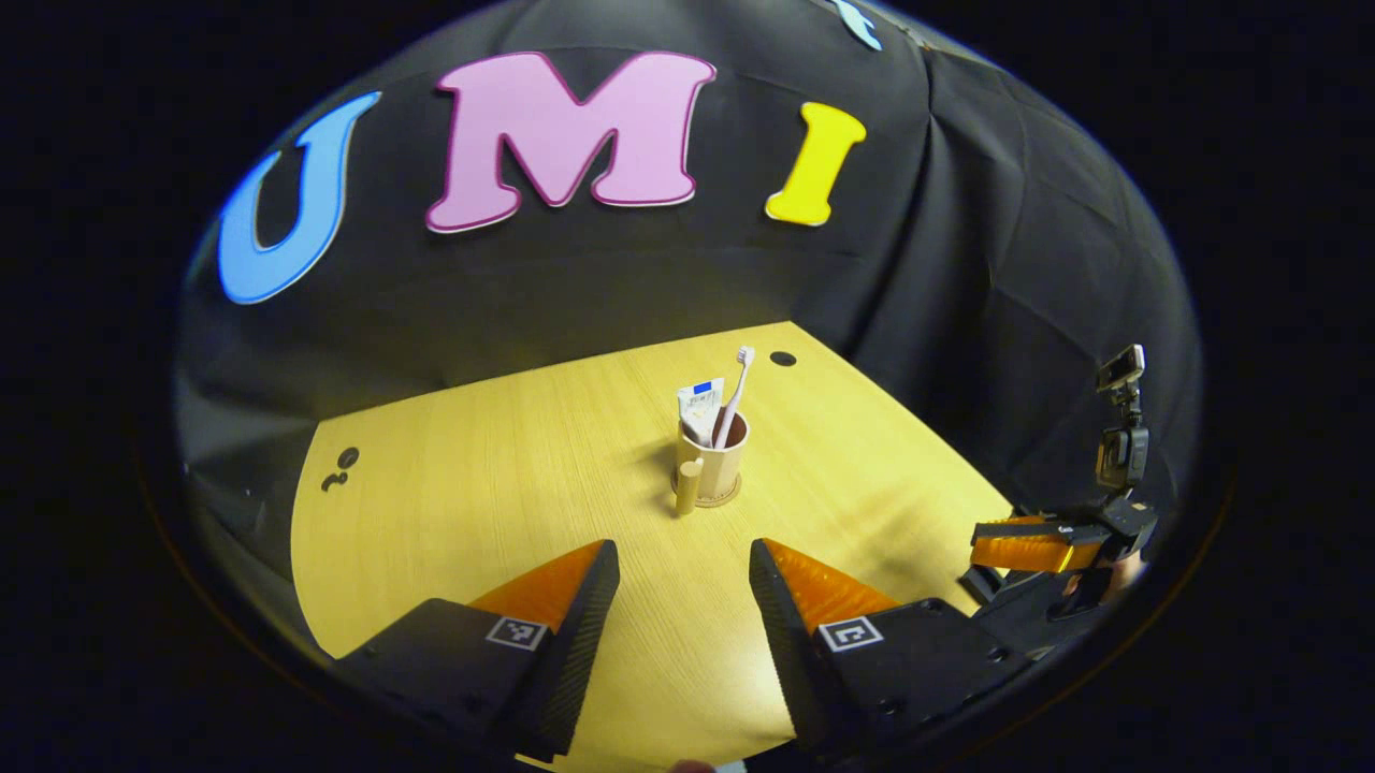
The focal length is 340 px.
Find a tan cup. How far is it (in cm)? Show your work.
Location: (718, 486)
Endpoints: (676, 454), (740, 462)
Span in pixels = √((740 − 676)² + (462 − 454)²) = 64 px
Actual span ≈ 7.0 cm
Depth = focal length × actual span ÷ span in pixels = 340 × 7.0 ÷ 64 = 37.2 cm
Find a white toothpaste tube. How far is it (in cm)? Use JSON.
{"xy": [699, 398], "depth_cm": 31.6}
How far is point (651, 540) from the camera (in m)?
0.359
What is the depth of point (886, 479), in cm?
44.2
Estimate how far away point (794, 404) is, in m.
0.571
